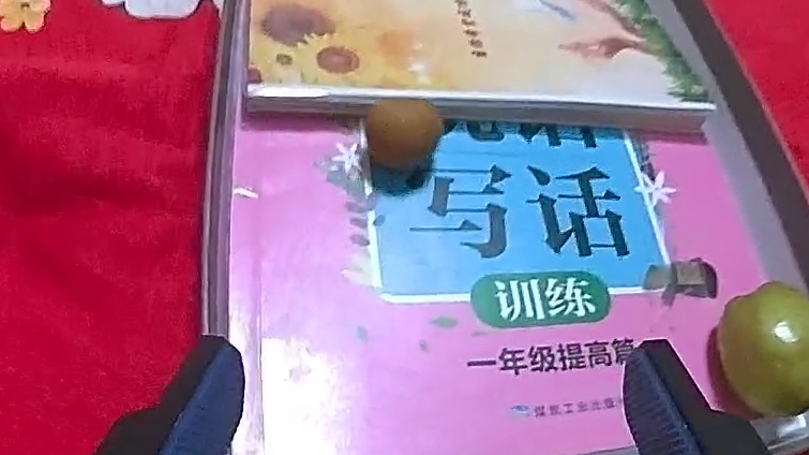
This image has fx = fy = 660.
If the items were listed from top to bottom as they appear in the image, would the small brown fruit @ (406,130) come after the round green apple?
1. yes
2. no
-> 2. no
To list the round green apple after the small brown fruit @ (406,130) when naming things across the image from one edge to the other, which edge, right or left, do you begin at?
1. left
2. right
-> 1. left
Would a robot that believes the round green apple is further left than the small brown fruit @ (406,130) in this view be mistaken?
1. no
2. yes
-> 2. yes
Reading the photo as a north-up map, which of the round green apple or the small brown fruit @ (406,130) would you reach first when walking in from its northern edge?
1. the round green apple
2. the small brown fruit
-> 2. the small brown fruit
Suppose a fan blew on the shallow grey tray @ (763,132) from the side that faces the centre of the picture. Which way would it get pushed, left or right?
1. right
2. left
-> 1. right
